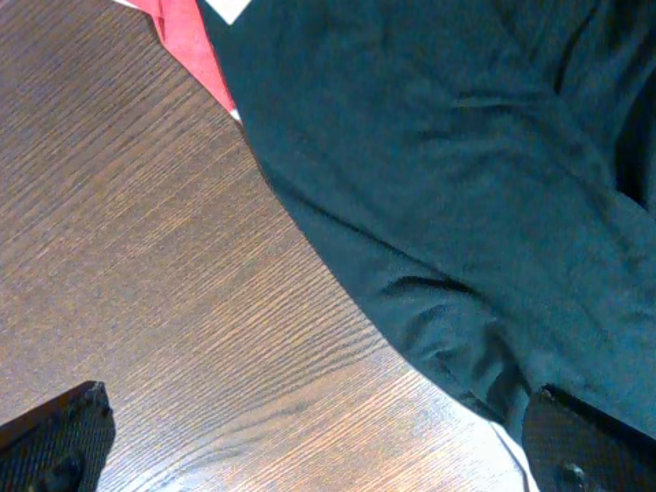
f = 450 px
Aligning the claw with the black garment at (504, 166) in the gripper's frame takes 10.3 centimeters to the right and 0.9 centimeters up.
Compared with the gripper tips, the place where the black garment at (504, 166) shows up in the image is higher.
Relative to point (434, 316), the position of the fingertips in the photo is lower.
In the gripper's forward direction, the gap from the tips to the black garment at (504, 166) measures 17.0 centimeters.
